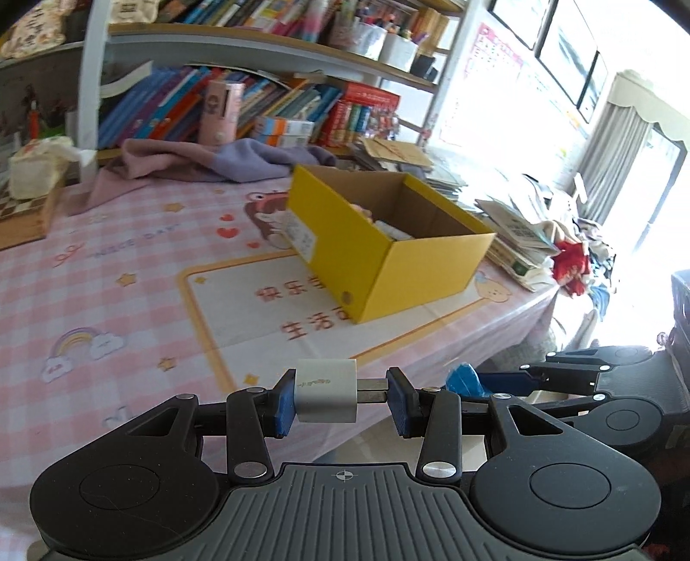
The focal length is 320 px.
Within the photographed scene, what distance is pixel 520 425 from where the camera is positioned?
0.262 ft

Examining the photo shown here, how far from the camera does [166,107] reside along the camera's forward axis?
0.56 meters

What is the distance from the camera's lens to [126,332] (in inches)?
10.92

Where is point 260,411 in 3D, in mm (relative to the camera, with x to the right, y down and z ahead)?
(-27, 35, 94)

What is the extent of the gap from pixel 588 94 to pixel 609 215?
1427mm

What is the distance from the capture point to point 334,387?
0.393 feet

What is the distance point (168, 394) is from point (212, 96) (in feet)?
2.01

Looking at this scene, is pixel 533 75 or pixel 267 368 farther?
pixel 533 75

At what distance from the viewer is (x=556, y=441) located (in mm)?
62

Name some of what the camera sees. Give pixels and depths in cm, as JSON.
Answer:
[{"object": "white plug", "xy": [327, 396], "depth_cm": 11.7}, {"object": "desk", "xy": [130, 268], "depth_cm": 34.6}, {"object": "yellow box", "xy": [425, 270], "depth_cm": 39.3}]

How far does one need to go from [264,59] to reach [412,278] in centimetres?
79.2

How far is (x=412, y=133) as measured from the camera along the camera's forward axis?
3.222ft

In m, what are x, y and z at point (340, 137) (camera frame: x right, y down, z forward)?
(-0.020, -0.508, 0.930)

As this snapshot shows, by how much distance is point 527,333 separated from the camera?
85.0 centimetres

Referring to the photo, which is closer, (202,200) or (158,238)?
(158,238)

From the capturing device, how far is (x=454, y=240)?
0.38 m

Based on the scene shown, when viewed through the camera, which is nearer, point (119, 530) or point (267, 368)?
point (119, 530)

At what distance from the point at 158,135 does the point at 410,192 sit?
58.5cm
